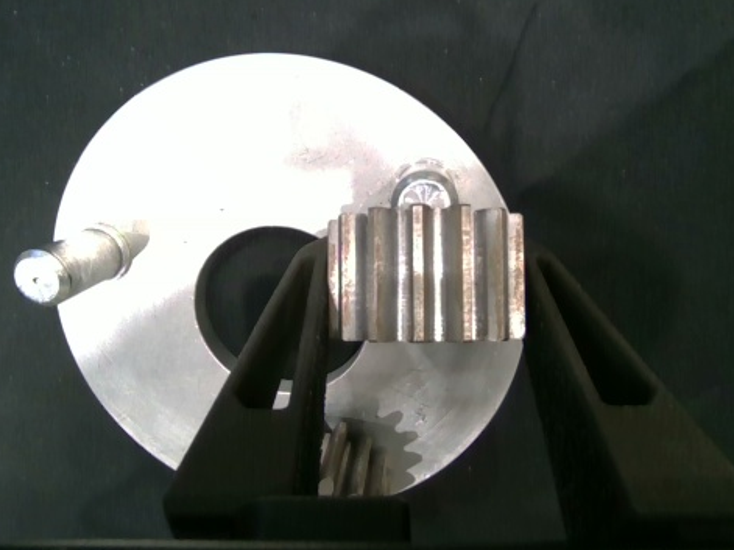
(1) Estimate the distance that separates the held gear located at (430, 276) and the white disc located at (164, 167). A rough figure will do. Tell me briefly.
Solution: ~77 mm
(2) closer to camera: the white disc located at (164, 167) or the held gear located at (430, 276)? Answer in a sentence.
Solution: The held gear is the nearer one.
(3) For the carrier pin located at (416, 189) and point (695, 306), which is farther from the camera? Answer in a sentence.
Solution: My answer is point (695, 306).
